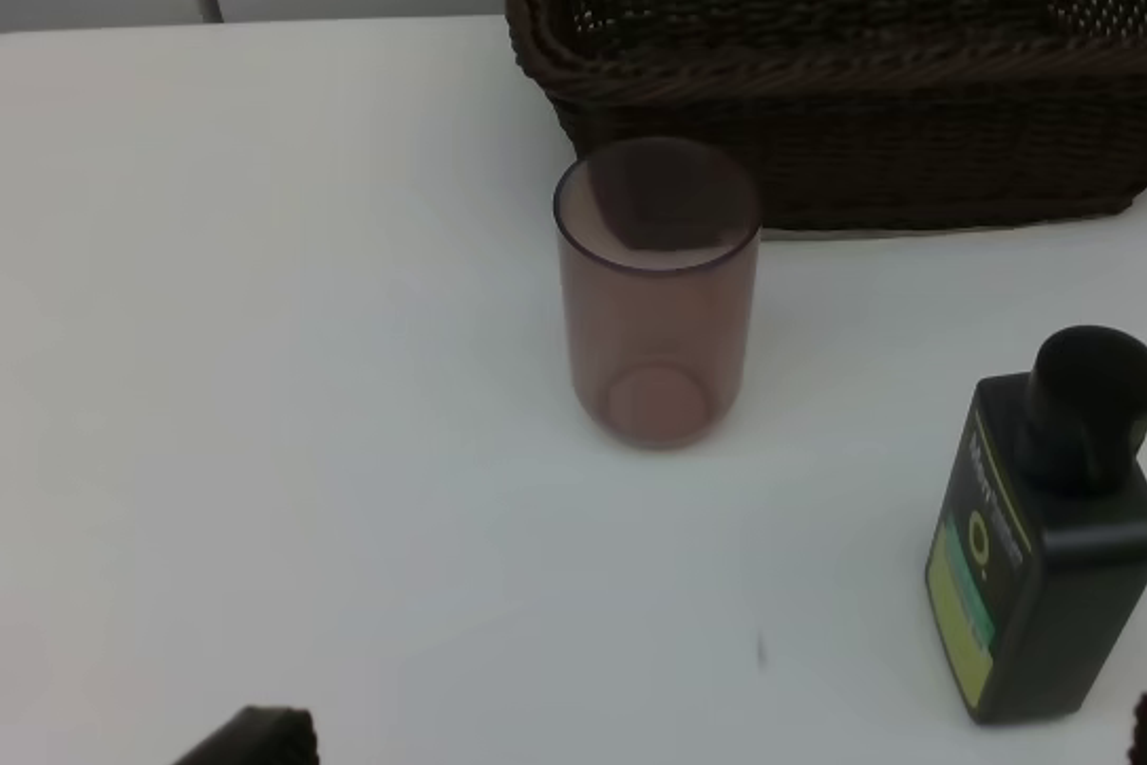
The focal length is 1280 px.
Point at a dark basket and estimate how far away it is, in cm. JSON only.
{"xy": [903, 70], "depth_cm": 46.3}
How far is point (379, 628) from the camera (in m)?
0.421
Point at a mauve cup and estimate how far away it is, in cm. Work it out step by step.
Location: (660, 214)
Edges: (649, 137), (680, 444)
Size in the image = √((680 - 649)² + (444 - 137)²) = 309 px
Real size ≈ 11.0 cm
Distance from the camera = focal length × real size / size in the image = 1280 × 11.0 / 309 = 45.6 cm
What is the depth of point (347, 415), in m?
0.478
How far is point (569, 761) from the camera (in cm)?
39.4
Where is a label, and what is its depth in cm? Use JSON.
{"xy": [983, 548], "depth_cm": 37.3}
